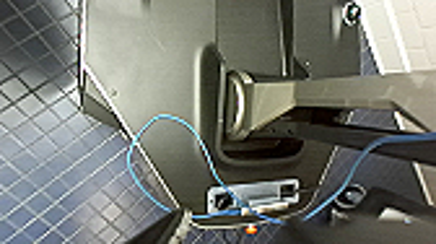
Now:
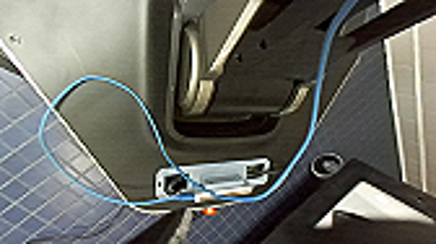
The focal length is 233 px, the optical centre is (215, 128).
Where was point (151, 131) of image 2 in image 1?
[203, 154]
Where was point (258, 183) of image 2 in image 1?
[291, 200]
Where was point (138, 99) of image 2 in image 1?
[194, 131]
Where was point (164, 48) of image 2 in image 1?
[214, 91]
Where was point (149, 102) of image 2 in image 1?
[202, 133]
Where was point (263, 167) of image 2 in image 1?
[293, 187]
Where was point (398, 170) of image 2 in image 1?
[424, 199]
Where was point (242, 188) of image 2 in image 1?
[280, 203]
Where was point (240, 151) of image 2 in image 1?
[273, 172]
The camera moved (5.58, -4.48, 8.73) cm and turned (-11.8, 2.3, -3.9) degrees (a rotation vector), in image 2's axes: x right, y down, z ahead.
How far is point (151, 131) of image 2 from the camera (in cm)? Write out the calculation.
Same point in image 1: (203, 154)
Lens distortion: small
Corrected for the turn = (203, 154) rotated by (11.8, -2.3, 3.9) degrees = (193, 105)
Disparity in x = 193 - 151 = 42 px
Pixels from centre = 193 - 215 = -22 px
Depth = (focal length * move right - pixels from centre * move ahead) / disparity = (233 * 5.58 - (-22) * 8.73) / 42 = (1300.14 - (-192.06)) / 42 = 1492.2 / 42 = 35.5 cm
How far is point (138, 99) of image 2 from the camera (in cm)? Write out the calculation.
Same point in image 1: (194, 131)
Lens distortion: small
Corrected for the turn = (194, 131) rotated by (11.8, -2.3, 3.9) degrees = (186, 81)
Disparity in x = 186 - 138 = 48 px
Pixels from centre = 186 - 215 = -29 px
Depth = (focal length * move right - pixels from centre * move ahead) / disparity = (233 * 5.58 - (-29) * 8.73) / 48 = (1300.14 - (-253.17)) / 48 = 1553.31 / 48 = 32.4 cm
